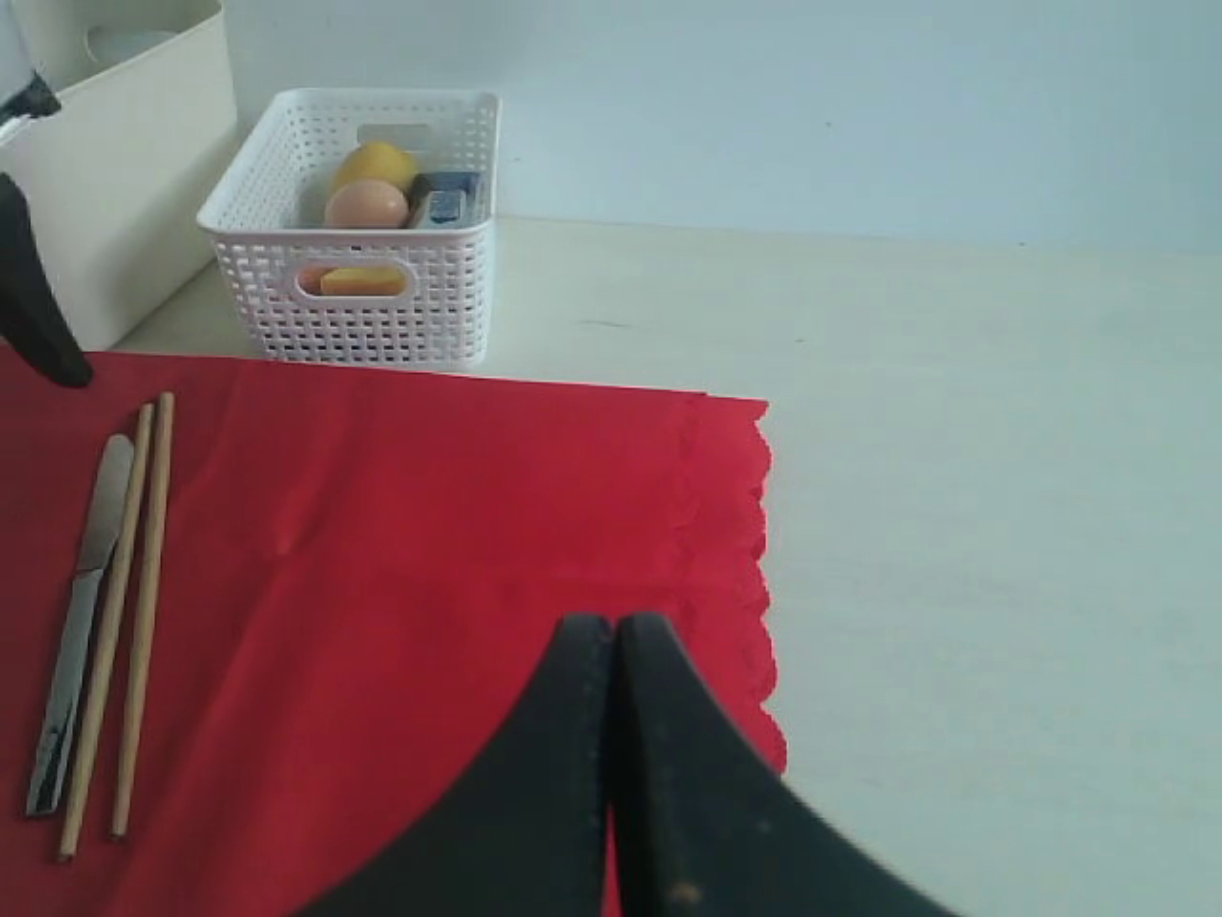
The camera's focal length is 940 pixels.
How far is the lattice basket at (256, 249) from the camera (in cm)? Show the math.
Actual size ≈ 14.6 cm
Edges: (199, 221), (493, 231)
Apparent size = √((493 − 199)² + (231 − 221)²) = 294 px
Depth = focal length × actual size ÷ apparent size = 940 × 14.6 ÷ 294 = 46.7 cm
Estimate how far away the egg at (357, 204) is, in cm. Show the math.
Actual size ≈ 4.7 cm
Edges: (329, 204), (405, 204)
Apparent size = 405 − 329 = 76 px
Depth = focal length × actual size ÷ apparent size = 940 × 4.7 ÷ 76 = 58.1 cm
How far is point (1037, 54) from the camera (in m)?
0.586
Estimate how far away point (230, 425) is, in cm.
46.8
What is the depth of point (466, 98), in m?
0.636
